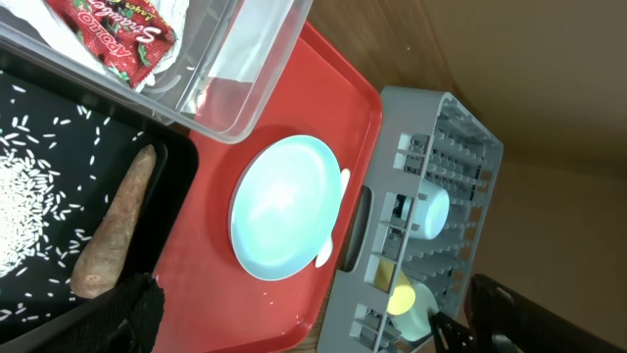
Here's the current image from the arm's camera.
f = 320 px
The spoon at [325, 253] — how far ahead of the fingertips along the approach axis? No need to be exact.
32 centimeters

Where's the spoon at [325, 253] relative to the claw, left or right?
right

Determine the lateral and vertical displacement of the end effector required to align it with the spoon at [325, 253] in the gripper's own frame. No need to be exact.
right 2 centimeters, then down 25 centimeters

